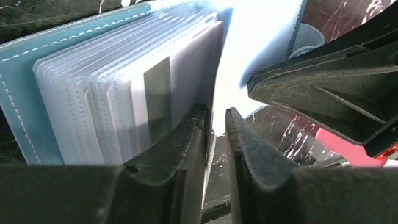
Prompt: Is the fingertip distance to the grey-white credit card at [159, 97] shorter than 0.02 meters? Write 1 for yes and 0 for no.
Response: 0

